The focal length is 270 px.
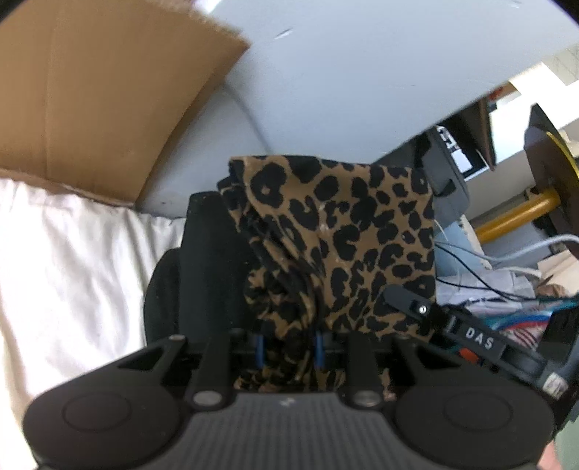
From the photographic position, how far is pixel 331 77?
210 mm

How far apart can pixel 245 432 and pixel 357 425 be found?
0.079 ft

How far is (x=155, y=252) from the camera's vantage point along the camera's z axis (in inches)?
7.54

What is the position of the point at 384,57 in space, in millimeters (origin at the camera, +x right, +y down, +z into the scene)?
(87, -167, 195)

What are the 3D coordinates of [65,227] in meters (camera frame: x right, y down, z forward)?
(-0.159, -0.009, 0.138)

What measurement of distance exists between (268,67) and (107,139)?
0.504 ft

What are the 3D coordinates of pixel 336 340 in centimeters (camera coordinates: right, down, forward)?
(1.9, 4.2, 9.7)

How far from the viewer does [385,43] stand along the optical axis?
0.181 metres

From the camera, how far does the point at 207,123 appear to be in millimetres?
213

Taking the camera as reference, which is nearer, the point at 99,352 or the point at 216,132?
the point at 99,352

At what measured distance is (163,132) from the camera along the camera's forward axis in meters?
0.198

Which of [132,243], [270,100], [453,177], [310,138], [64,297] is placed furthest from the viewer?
[453,177]

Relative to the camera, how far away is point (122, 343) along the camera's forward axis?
0.143 meters

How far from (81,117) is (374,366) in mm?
262

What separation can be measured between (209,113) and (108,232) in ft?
0.422

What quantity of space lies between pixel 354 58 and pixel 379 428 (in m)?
0.254

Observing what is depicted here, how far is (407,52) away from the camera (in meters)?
0.191

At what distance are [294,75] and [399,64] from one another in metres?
0.107

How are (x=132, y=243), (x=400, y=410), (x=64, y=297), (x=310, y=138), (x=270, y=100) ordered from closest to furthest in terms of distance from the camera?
(x=400, y=410)
(x=64, y=297)
(x=132, y=243)
(x=270, y=100)
(x=310, y=138)

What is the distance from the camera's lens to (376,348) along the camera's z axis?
0.283ft

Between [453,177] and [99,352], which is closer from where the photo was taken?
[99,352]

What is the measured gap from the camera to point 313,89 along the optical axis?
0.219 metres

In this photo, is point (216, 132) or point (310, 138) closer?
point (216, 132)
